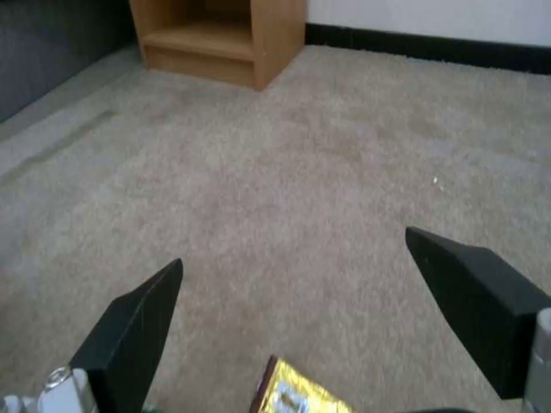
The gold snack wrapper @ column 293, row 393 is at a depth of 0.246 m.
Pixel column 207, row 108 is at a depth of 0.641 m.
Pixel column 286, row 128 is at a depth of 0.571 m.
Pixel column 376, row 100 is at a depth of 0.629 m.
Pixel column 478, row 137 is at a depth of 0.519 m.
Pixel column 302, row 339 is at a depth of 0.295 m.
